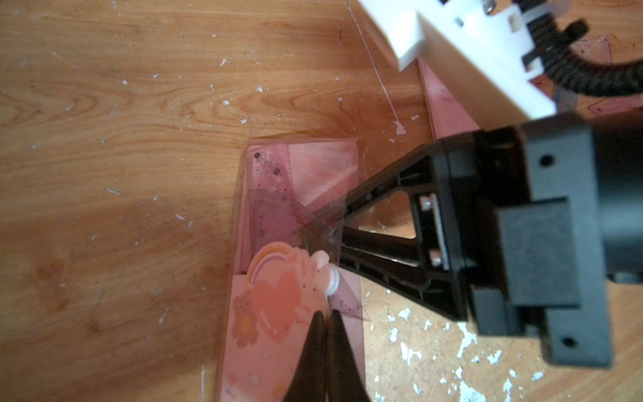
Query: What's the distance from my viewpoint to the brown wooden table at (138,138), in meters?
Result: 0.145 m
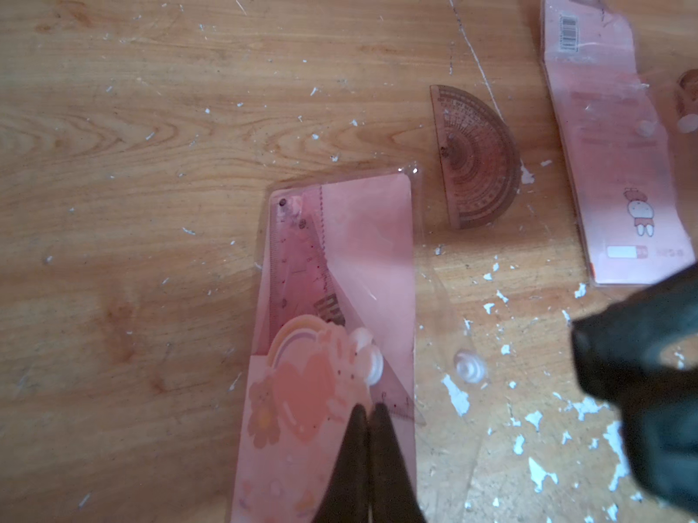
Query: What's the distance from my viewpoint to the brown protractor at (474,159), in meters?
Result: 0.188 m
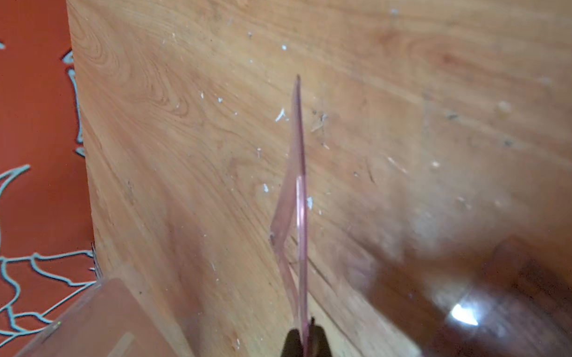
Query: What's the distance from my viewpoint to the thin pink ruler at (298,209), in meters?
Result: 0.122 m
